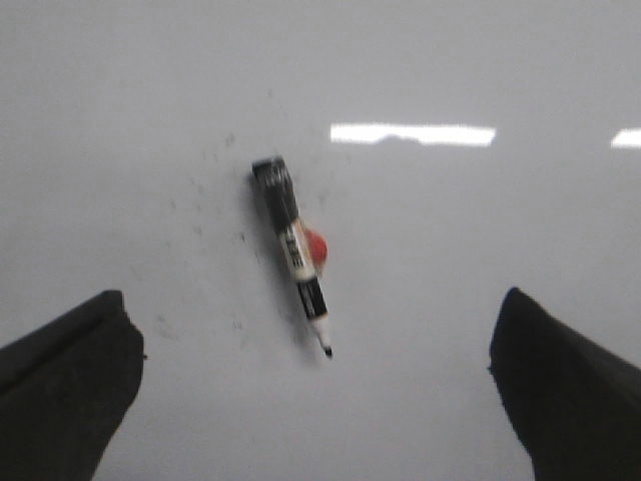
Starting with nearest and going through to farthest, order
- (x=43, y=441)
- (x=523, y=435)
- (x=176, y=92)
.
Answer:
(x=43, y=441)
(x=523, y=435)
(x=176, y=92)

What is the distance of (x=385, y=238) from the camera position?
0.34 meters

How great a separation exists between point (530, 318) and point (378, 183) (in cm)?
24.7

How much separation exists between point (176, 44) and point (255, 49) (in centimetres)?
5.1

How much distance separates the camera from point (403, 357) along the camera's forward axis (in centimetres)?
34.8

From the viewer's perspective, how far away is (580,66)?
328 mm

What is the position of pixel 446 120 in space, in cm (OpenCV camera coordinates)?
(8.3, -6.5, 32.9)

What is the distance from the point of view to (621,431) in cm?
6.6

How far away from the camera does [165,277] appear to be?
0.34 meters

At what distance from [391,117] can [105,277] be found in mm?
220

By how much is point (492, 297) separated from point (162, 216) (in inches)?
9.18

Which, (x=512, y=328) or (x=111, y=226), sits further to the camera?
(x=111, y=226)

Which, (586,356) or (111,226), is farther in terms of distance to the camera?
(111,226)

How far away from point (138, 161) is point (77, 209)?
5.2 centimetres

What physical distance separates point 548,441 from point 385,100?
26.9 cm

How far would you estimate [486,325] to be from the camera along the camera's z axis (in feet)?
1.14

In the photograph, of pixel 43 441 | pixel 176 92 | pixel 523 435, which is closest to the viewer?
pixel 43 441

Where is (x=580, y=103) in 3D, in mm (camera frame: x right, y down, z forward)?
(173, -76, 331)

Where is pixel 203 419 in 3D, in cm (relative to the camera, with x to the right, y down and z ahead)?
(-8.3, 14.2, 35.0)

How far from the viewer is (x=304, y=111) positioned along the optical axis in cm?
32.5

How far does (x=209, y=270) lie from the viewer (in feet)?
1.10

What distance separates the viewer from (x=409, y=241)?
0.34m

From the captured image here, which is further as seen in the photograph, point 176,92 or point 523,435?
point 176,92
